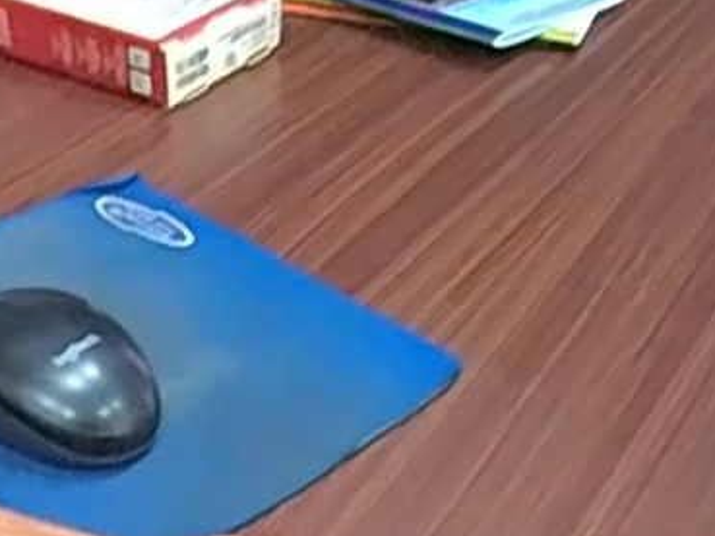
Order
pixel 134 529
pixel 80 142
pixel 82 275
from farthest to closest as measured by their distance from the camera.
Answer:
pixel 80 142
pixel 82 275
pixel 134 529

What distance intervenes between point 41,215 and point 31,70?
162mm

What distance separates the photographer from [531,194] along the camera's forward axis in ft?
1.993

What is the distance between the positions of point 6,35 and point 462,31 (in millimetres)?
259

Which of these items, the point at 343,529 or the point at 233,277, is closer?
the point at 343,529

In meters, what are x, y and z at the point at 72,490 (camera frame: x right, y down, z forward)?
(-0.096, 0.076, 0.448)

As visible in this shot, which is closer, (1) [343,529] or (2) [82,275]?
(1) [343,529]

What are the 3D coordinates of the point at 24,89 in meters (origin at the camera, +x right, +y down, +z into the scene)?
(-0.184, -0.099, 0.722)

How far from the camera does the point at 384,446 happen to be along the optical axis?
1.536 feet

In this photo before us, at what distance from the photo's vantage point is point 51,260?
562 mm

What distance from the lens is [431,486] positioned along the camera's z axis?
1.548 ft

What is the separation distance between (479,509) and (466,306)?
0.108m

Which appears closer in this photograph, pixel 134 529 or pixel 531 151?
pixel 134 529

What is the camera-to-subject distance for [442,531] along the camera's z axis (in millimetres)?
464

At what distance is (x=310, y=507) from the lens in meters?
0.451

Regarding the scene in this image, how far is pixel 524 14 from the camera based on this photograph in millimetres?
781

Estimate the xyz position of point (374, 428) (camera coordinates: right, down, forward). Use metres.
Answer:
(0.006, 0.057, 0.476)

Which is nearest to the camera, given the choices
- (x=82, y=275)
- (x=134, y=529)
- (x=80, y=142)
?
(x=134, y=529)

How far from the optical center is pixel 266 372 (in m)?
0.497

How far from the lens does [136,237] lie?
0.587 m

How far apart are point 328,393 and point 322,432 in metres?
0.019

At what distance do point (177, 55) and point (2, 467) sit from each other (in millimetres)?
294

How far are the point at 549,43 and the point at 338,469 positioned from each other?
15.79 inches
